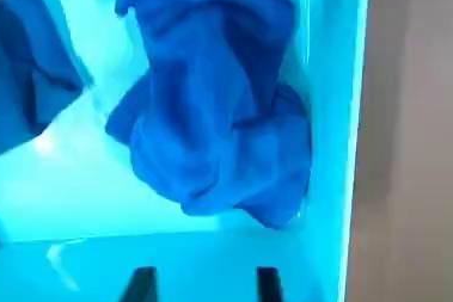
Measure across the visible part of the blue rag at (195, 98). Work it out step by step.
Actual span ≈ 12.3 cm
Endpoints: (128, 93), (303, 106)
Span in the image = √((303 - 128)² + (106 - 93)²) = 175 px
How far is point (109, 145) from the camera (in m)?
0.358
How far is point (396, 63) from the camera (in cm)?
34.1
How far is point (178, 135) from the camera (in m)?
0.286
